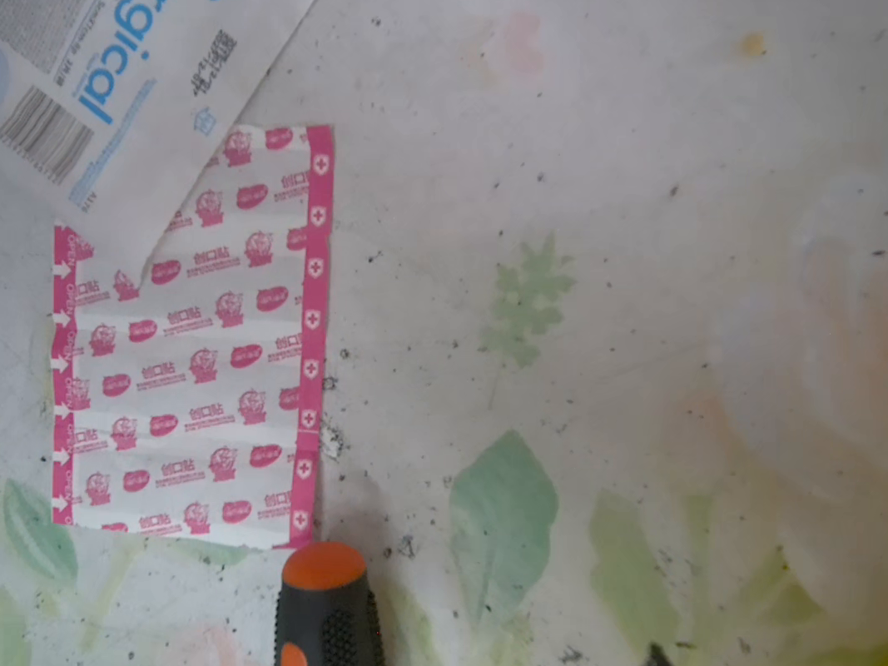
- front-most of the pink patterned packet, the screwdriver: The screwdriver
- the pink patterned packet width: 3.4 inches
